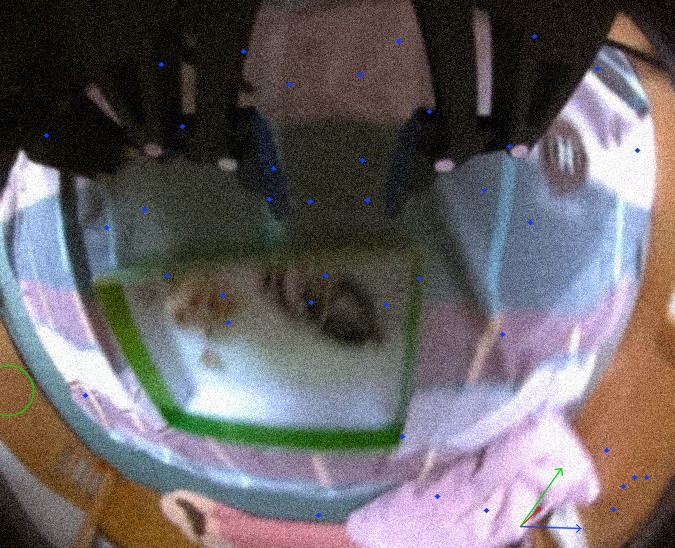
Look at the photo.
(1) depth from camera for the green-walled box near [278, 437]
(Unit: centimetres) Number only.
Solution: 23.6
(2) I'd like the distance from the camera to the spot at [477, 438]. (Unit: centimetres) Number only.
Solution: 29.4
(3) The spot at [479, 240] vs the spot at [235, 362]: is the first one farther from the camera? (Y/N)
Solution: N
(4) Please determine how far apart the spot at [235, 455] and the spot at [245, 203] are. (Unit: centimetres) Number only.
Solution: 44.1
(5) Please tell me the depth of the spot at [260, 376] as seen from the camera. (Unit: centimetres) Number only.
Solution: 27.4
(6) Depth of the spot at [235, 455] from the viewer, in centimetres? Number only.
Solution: 37.3
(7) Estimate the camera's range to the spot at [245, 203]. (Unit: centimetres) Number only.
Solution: 20.0
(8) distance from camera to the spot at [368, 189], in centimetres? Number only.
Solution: 19.2
